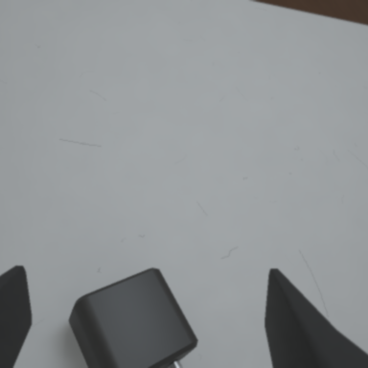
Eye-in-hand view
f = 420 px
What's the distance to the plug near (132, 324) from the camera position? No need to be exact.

6 inches

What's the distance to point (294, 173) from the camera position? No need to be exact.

11 inches

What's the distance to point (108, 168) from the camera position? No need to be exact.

9 inches

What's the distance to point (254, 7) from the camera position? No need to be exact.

16 inches

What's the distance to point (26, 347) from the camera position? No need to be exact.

6 inches

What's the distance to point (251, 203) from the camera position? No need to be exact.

10 inches

